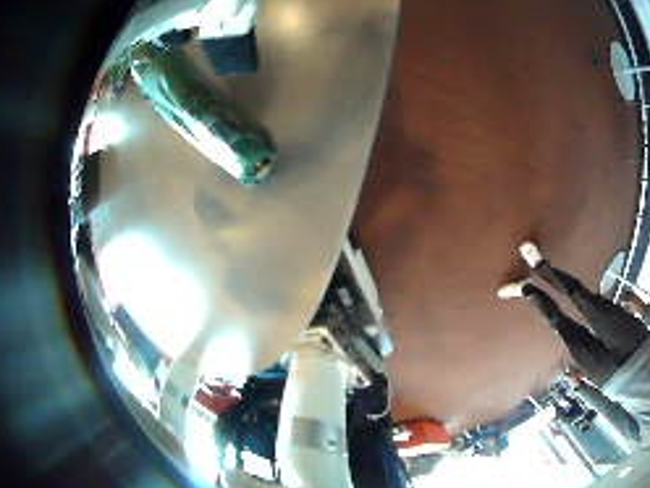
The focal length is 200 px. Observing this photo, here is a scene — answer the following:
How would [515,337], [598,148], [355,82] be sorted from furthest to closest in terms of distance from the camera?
[515,337], [598,148], [355,82]

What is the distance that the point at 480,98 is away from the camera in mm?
557

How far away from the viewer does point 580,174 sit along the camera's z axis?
1.509 feet

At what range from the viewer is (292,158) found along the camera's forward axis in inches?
5.06

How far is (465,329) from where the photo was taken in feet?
3.817

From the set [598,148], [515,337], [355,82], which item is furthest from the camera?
[515,337]

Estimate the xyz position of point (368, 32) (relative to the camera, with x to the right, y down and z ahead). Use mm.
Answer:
(9, -128, 81)

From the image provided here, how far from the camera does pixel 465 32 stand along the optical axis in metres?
0.432

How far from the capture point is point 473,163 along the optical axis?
707mm

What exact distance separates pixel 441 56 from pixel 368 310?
3.980 feet

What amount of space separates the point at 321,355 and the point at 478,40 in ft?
4.418

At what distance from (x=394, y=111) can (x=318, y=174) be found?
83.5 cm

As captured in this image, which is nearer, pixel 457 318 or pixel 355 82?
pixel 355 82

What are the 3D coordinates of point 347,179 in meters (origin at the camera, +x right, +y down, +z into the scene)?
(0.012, -0.041, 0.125)

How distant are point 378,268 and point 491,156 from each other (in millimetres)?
868

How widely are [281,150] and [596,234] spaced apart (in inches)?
87.46

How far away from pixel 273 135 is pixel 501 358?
93.33 inches

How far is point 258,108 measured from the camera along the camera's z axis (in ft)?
0.394

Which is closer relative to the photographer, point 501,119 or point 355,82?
point 355,82

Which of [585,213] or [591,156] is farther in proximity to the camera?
[585,213]

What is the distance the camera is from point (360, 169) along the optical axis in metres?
0.120

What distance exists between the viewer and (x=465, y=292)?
1026 mm

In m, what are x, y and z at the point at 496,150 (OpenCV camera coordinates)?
(0.814, -0.466, 0.638)
